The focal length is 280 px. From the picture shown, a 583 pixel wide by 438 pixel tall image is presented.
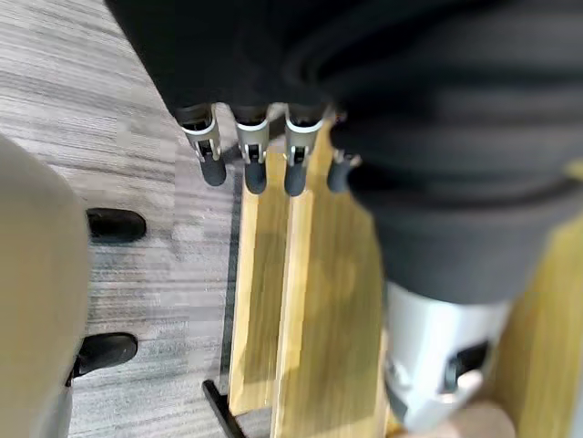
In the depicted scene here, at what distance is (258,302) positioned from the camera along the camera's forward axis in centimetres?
59.8

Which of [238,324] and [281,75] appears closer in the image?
[281,75]

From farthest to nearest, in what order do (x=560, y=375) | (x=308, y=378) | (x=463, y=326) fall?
1. (x=308, y=378)
2. (x=560, y=375)
3. (x=463, y=326)

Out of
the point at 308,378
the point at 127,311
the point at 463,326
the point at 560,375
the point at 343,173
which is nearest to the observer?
the point at 463,326

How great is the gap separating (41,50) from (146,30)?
62.9cm

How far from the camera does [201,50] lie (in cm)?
6.1

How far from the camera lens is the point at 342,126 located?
0.205 feet

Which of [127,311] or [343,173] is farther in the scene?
[127,311]

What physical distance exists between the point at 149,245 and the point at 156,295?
0.103m

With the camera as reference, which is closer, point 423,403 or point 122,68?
point 423,403

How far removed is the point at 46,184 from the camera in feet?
0.541

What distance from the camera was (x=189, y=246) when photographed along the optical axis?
0.614m

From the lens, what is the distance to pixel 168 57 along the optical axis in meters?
0.064

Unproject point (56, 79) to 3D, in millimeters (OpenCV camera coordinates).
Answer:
(-409, -264, 480)

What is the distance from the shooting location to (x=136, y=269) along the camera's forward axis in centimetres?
56.6

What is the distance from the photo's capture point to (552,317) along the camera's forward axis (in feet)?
1.069

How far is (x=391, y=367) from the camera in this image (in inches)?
2.63

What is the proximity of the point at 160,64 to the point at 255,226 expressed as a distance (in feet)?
1.703

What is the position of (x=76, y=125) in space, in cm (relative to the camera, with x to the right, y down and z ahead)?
(-38.7, -19.3, 49.9)

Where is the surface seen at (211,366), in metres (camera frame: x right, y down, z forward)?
(-0.197, 0.302, 0.661)

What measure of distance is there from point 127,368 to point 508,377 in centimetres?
64.9

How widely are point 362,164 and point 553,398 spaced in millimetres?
430

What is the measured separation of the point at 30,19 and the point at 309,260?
0.605 meters
